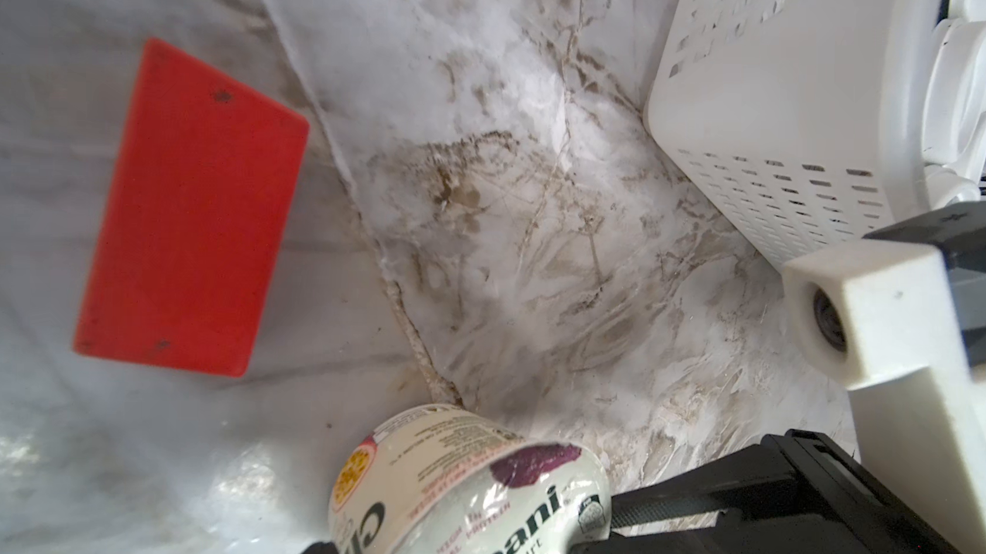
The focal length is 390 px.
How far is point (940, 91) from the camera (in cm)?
19.1
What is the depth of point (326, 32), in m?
0.109
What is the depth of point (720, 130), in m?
0.148
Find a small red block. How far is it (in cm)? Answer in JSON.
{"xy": [193, 214], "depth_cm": 7.8}
